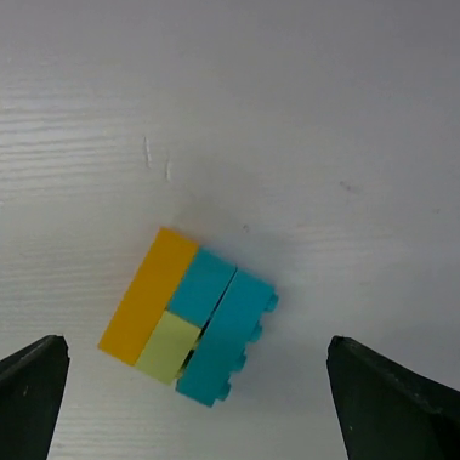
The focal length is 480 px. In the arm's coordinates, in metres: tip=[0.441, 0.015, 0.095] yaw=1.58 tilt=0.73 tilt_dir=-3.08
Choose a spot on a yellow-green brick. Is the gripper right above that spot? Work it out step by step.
Yellow-green brick: pixel (172, 339)
Spot straight below the gripper: (204, 308)
Error right in the picture ≈ -0.014 m
Error up in the picture ≈ -0.014 m
Picture right, in the arm's axes = (cos(yaw), sin(yaw)) = (cos(1.58), sin(1.58)) = (-0.009, 1.000)
Picture up, in the arm's axes = (-sin(yaw), cos(yaw)) = (-1.000, -0.009)
Move = error right × picture right + error up × picture up = -0.014 × (-0.009, 1.000) + (-0.014) × (-1.000, -0.009) = (0.014, -0.014) m
Goal = tip + move = (0.441, 0.015) + (0.014, -0.014) = (0.455, 0.001) m
Length of the move = √(0.014² + (-0.014)²) = 0.01980 m
Lined up (within 0.02 m)? 0.01980 < 0.02, so yes
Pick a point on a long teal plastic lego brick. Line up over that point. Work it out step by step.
Long teal plastic lego brick: pixel (219, 355)
Spot straight below the gripper: (204, 308)
Error right in the picture ≈ 0.006 m
Error up in the picture ≈ -0.021 m
Picture right, in the arm's axes = (cos(yaw), sin(yaw)) = (cos(1.58), sin(1.58)) = (-0.009, 1.000)
Picture up, in the arm's axes = (-sin(yaw), cos(yaw)) = (-1.000, -0.009)
Move = error right × picture right + error up × picture up = 0.006 × (-0.009, 1.000) + (-0.021) × (-1.000, -0.009) = (0.021, 0.006) m
Goal = tip + move = (0.441, 0.015) + (0.021, 0.006) = (0.462, 0.021) m
Length of the move = √(0.021² + 0.006²) = 0.022 m
Lined up to begin with (within 0.02 m)? 0.022 ≥ 0.02, so no
